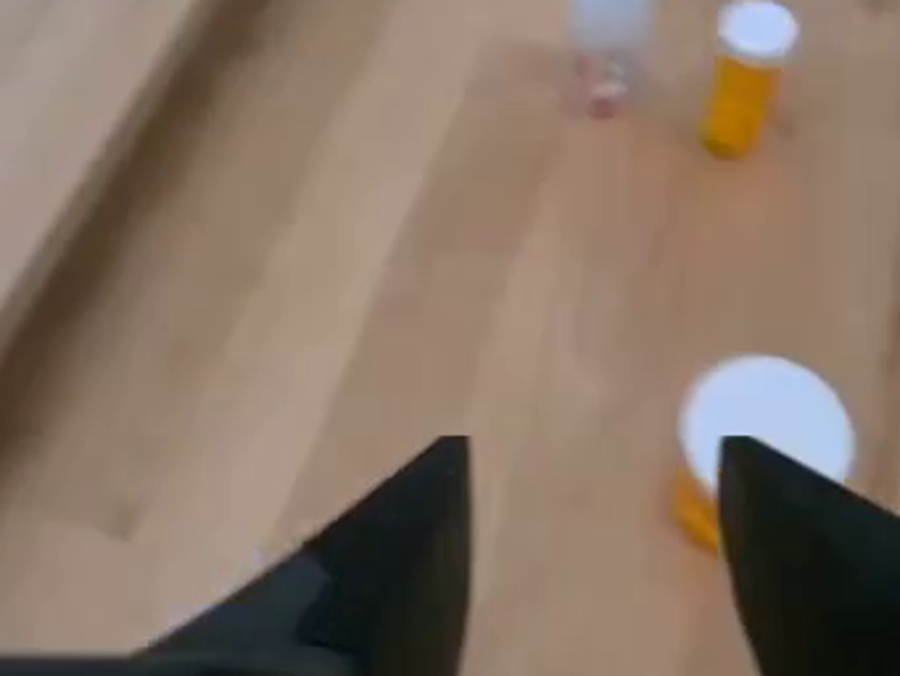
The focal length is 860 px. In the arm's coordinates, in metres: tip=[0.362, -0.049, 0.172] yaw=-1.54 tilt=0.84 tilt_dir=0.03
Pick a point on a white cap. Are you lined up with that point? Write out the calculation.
White cap: pixel (764, 397)
Going straight down, the gripper lands at: (545, 655)
Error right in the picture: about 0.057 m
Error up in the picture: about 0.057 m
Picture right, in the arm's axes = (cos(yaw), sin(yaw)) = (cos(-1.54), sin(-1.54)) = (0.031, -1.000)
Picture up, in the arm's axes = (-sin(yaw), cos(yaw)) = (1.000, 0.031)
Move = error right * picture right + error up * picture up = 0.057 * (0.031, -1.000) + 0.057 * (1.000, 0.031) = (0.059, -0.055) m
Target = tip + move = (0.362, -0.049) + (0.059, -0.055) = (0.421, -0.104) m
Length of the move = sqrt(0.059^2 + (-0.055)^2) = 0.081 m
Lined up (within 0.02 m)? 0.081 >= 0.02, so no
